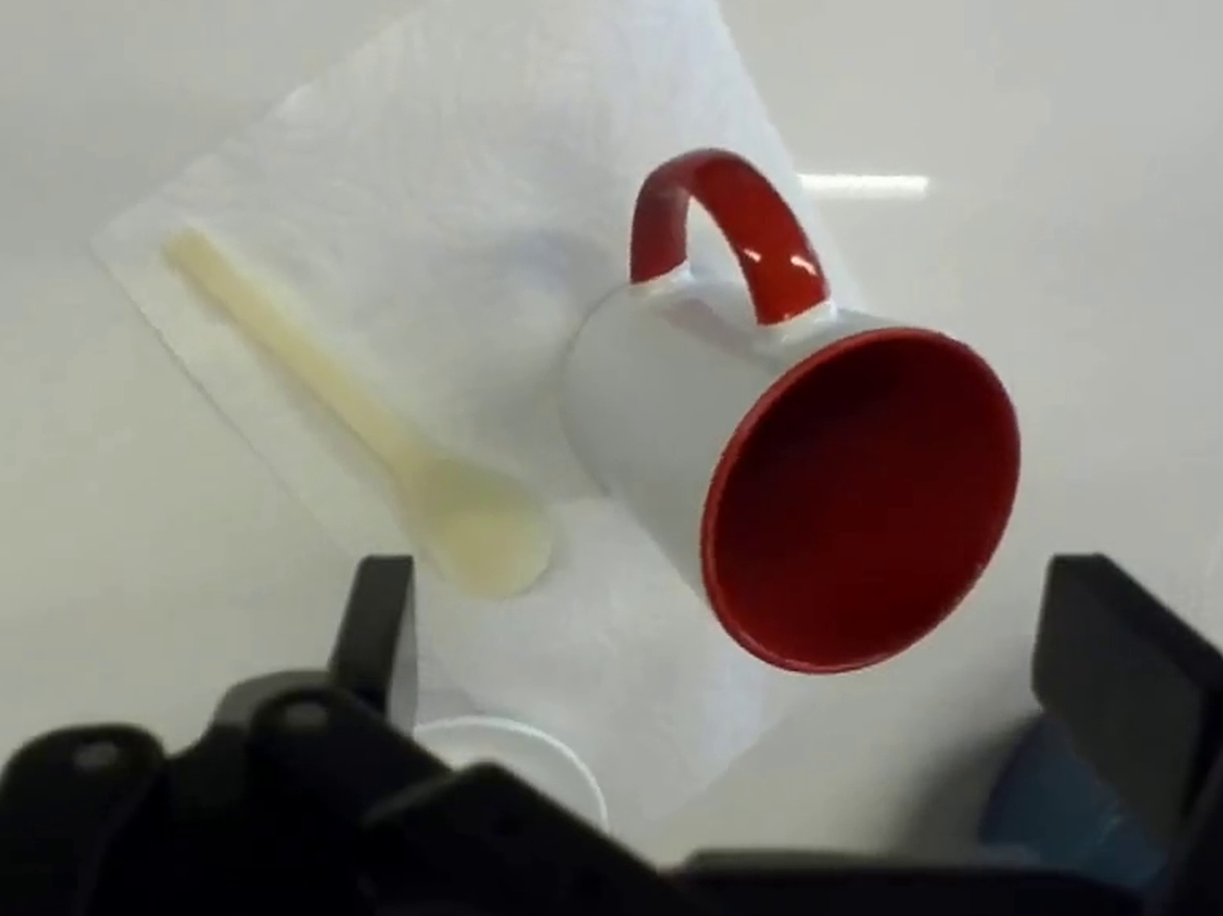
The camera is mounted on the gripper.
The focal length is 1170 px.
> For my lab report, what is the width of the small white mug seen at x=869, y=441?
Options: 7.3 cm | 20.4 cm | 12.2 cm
7.3 cm
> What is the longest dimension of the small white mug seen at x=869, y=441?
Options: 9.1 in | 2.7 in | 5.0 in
5.0 in
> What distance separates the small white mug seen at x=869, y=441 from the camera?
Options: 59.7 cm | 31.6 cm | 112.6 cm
31.6 cm
